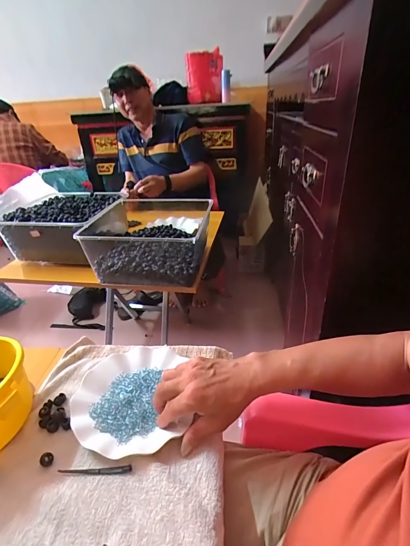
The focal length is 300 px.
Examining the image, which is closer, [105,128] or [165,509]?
[165,509]

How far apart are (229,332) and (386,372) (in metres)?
1.566

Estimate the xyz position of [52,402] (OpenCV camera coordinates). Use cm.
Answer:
(-23.1, 19.6, 45.6)

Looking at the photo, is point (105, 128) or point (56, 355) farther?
point (105, 128)

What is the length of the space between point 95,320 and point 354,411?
1270 millimetres

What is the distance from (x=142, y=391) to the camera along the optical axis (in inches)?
18.05

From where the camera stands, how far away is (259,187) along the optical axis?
1.617m

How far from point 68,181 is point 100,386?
1.470m

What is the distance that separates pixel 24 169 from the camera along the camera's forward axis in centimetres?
164.1

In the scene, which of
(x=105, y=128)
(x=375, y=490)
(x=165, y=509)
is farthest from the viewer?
(x=105, y=128)

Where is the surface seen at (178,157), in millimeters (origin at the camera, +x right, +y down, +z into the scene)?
(-122, -536, 1403)

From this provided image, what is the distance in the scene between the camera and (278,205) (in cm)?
144.8

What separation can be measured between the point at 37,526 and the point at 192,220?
2.962ft

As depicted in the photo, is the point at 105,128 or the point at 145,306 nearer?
the point at 145,306

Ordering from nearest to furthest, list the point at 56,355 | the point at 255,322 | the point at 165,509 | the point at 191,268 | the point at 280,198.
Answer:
the point at 165,509, the point at 56,355, the point at 191,268, the point at 280,198, the point at 255,322

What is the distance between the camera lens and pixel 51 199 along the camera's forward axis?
40.41 inches

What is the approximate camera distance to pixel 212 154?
1.736 meters

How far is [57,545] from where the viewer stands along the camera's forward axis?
1.034 ft

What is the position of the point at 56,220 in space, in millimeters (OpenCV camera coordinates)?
(-397, -141, 809)

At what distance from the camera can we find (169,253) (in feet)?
2.526

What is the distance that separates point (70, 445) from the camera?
40.9 cm

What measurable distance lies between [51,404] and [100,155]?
5.165 feet

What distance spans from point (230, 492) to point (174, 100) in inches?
67.88
